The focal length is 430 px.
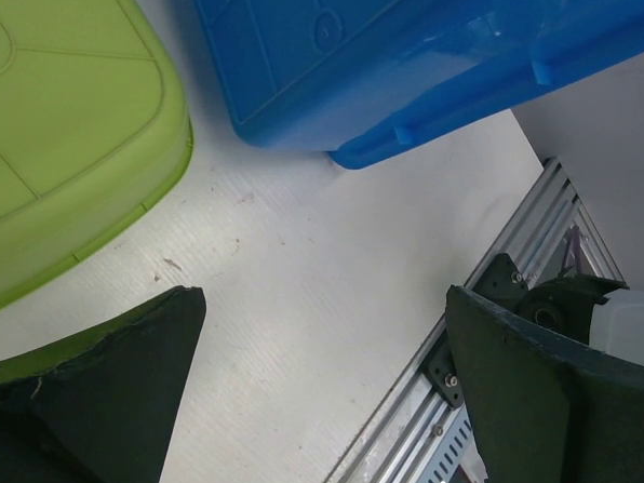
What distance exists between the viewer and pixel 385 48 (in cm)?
20.8

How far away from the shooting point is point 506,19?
19.8 cm

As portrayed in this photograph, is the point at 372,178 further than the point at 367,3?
Yes

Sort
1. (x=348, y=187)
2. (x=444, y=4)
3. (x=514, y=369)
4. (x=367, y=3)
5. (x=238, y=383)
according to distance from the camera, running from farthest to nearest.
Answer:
1. (x=348, y=187)
2. (x=238, y=383)
3. (x=367, y=3)
4. (x=444, y=4)
5. (x=514, y=369)

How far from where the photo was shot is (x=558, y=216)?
0.627m

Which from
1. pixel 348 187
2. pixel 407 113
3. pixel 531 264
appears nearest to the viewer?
pixel 407 113

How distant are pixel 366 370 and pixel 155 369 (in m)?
0.328

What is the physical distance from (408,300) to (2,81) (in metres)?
0.380

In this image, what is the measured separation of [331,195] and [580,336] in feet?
0.856

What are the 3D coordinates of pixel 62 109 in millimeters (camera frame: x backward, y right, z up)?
(-234, -145, 74)

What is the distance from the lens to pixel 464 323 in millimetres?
129

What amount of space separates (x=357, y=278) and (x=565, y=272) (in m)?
0.378

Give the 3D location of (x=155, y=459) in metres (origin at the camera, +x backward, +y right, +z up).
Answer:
(-0.113, -0.045, -0.059)

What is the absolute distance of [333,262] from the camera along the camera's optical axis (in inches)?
16.11

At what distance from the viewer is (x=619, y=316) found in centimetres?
35.1

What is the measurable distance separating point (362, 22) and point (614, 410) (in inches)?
7.83

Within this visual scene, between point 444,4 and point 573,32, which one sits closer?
point 444,4

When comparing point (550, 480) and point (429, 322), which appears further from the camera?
point (429, 322)

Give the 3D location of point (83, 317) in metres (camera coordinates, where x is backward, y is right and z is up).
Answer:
(-0.296, -0.168, -0.053)

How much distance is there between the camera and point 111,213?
0.261m

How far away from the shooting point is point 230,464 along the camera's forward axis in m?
0.336

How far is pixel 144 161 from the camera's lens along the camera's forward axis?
0.253 meters

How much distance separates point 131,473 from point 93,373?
1.32 inches
